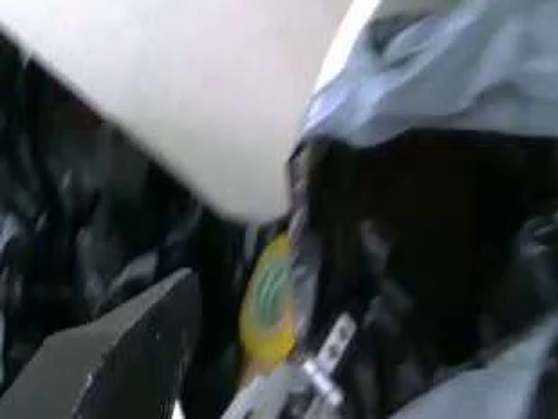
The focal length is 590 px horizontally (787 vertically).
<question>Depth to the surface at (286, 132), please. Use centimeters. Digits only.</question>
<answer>74</answer>
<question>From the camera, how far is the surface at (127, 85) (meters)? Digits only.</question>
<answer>0.75</answer>
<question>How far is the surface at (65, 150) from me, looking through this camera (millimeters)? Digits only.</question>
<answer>787</answer>
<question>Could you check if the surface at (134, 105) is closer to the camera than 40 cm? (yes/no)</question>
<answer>No</answer>
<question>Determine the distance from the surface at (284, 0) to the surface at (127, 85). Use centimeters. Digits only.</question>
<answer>24</answer>
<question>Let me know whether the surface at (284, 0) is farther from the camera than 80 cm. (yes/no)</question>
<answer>No</answer>
